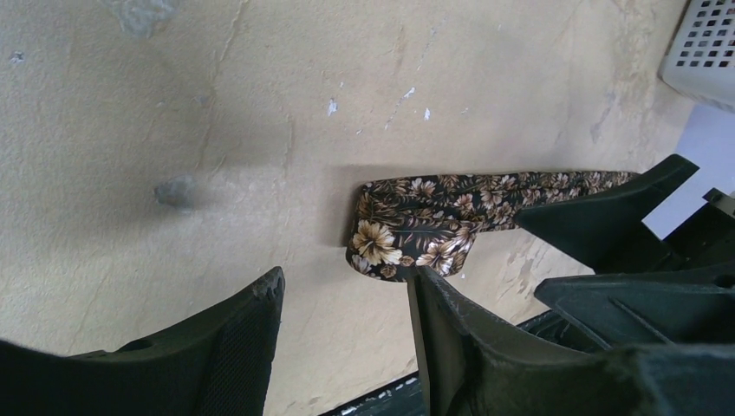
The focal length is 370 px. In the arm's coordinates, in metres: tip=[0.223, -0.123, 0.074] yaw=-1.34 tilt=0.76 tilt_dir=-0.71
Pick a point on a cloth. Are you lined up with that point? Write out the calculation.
Cloth: pixel (422, 217)
Where the gripper would land if it went straight down: (280, 218)
Offset right in the image ≈ 0.069 m
Offset up in the image ≈ -0.005 m
Image right, in the arm's axes = (cos(yaw), sin(yaw)) = (cos(-1.34), sin(-1.34)) = (0.229, -0.973)
Image up, in the arm's axes = (-sin(yaw), cos(yaw)) = (0.973, 0.229)
Move = offset right × image right + offset up × image up = 0.069 × (0.229, -0.973) + (-0.005) × (0.973, 0.229) = (0.011, -0.068) m
New position = tip + move = (0.223, -0.123) + (0.011, -0.068) = (0.234, -0.191) m
Length of the move = √(0.011² + (-0.068)²) = 0.069 m
Lined up (within 0.02 m)? 0.069 ≥ 0.02, so no
